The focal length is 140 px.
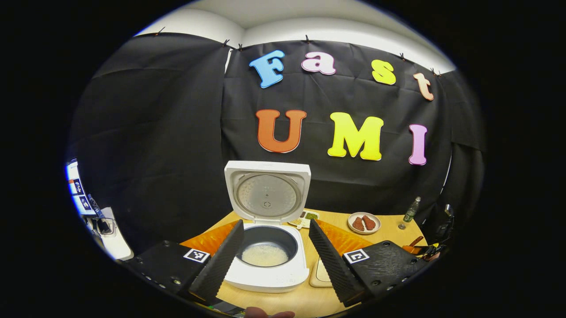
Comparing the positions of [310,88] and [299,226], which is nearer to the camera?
[299,226]

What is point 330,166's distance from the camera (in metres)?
0.76

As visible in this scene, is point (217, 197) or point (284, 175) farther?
point (217, 197)

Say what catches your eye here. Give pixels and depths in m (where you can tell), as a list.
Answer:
- pot (265, 255): 0.351 m
- white rice cooker (270, 276)

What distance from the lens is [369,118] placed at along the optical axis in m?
0.65

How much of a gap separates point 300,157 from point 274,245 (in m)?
0.55

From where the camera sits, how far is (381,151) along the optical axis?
2.162 ft

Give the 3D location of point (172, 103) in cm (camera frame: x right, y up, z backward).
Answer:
(-58.5, 35.3, -50.8)

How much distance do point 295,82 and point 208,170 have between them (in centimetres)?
81.3

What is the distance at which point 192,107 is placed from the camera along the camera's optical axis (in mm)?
621

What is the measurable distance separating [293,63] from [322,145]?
63.4 cm

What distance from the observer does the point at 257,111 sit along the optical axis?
0.81m

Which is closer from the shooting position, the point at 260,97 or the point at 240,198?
the point at 240,198

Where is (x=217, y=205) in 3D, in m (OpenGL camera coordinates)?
(-0.449, -0.334, -0.857)

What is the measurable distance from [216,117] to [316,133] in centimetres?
62.1

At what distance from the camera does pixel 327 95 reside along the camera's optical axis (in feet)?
2.28

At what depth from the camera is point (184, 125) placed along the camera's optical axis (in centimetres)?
60.9

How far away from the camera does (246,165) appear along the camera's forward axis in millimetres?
329
